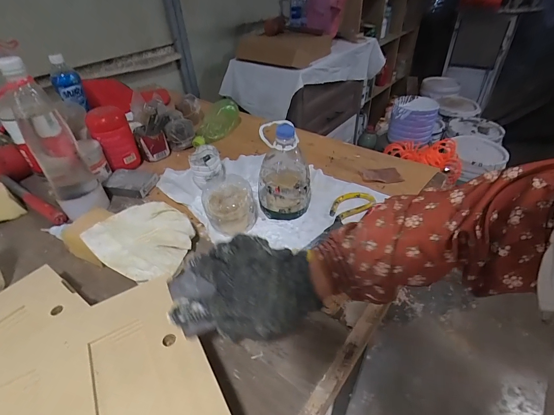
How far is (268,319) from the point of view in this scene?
301 mm

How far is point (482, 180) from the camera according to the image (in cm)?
29.7

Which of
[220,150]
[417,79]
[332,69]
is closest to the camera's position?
[220,150]

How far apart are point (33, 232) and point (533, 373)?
1.57 meters

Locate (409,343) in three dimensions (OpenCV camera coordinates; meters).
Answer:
(0.507, 0.523, 1.167)

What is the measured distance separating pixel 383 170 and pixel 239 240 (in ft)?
1.50

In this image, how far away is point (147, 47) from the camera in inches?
49.36

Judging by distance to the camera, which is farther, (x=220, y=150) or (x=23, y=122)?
(x=220, y=150)

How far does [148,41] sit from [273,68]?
0.52 m

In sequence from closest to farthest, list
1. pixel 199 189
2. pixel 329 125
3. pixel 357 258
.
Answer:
pixel 357 258 < pixel 199 189 < pixel 329 125

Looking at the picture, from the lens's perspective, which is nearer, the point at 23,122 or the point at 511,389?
the point at 23,122

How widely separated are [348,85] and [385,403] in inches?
54.11

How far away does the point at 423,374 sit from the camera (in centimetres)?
111.0

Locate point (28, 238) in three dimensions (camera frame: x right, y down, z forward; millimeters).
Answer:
(-468, 58, 573)

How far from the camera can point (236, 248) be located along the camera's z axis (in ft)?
1.11

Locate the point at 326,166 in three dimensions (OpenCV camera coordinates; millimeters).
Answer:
(115, -97, 712)

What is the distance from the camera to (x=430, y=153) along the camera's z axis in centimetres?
136.8

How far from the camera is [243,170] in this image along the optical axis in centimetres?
71.4

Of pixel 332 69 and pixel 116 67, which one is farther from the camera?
pixel 332 69

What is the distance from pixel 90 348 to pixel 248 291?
7.88 inches

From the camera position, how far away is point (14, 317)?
1.280 feet

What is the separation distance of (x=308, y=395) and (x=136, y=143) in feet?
2.17

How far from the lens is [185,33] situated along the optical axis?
1.42 meters
